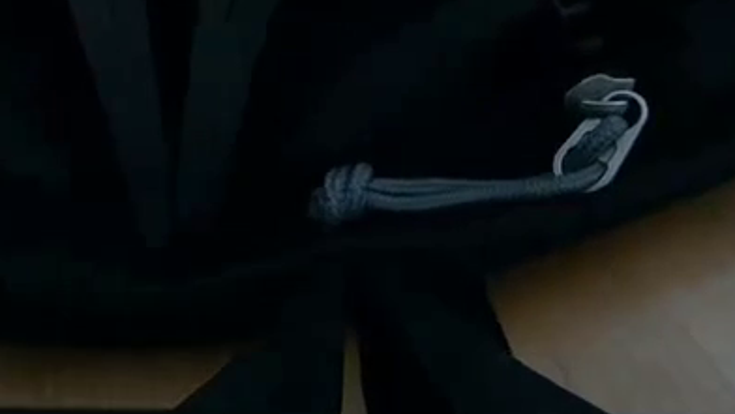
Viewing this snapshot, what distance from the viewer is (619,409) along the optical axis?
11.9cm

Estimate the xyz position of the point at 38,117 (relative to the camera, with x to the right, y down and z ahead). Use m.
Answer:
(-0.072, -0.020, 0.124)

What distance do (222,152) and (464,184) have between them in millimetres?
50

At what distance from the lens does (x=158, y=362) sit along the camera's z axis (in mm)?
118

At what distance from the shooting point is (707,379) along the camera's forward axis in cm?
12.4

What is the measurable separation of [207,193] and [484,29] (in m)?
0.071

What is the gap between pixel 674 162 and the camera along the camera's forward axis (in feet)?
0.450

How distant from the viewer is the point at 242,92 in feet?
0.370

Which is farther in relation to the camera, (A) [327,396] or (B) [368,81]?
(B) [368,81]

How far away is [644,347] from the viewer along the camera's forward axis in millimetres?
127

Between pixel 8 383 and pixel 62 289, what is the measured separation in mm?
25

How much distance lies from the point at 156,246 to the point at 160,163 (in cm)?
1.6

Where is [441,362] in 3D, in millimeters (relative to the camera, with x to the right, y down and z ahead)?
(8, 17, 70)

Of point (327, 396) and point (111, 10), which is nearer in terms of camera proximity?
point (327, 396)

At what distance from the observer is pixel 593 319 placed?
0.130 meters

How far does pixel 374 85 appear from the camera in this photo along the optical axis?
0.131 meters

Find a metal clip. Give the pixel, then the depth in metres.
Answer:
(636, 132), 0.136 metres

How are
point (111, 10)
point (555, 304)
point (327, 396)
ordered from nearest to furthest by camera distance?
point (327, 396) < point (111, 10) < point (555, 304)
